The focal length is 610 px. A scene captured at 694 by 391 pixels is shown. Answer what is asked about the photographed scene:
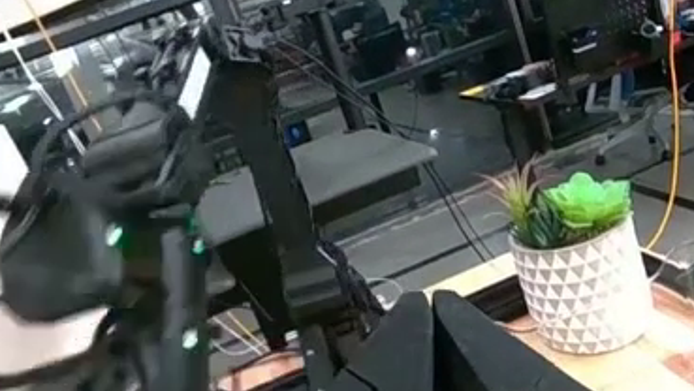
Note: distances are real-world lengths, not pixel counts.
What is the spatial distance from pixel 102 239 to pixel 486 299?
0.581 metres

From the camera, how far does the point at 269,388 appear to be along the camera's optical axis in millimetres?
801

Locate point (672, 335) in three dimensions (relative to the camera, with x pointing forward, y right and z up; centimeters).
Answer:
(62.0, 34.2, -14.7)

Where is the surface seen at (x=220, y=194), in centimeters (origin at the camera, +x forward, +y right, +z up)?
(146.0, -29.5, 0.2)

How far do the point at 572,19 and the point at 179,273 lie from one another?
94.80 inches

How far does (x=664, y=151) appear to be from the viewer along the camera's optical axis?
3533mm

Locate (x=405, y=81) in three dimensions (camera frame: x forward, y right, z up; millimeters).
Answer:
(4014, 388, 745)

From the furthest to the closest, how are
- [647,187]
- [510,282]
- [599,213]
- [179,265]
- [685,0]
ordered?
[647,187], [685,0], [510,282], [599,213], [179,265]

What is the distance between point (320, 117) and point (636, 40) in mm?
1705

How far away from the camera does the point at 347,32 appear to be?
388.2 centimetres

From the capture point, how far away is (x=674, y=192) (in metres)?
3.101

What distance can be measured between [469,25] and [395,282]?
1803 mm

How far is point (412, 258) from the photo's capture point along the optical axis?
3.418m

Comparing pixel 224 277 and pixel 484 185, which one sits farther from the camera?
pixel 484 185

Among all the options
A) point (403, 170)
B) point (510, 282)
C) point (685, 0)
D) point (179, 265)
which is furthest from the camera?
point (685, 0)

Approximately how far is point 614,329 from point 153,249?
1.635 feet

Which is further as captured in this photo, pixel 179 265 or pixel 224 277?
pixel 224 277

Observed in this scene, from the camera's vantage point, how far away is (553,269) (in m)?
0.629

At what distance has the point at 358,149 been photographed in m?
1.426

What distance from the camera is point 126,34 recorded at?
11.794ft

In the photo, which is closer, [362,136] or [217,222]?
[217,222]

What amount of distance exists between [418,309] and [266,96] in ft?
1.812

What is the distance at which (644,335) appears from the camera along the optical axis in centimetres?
64.2
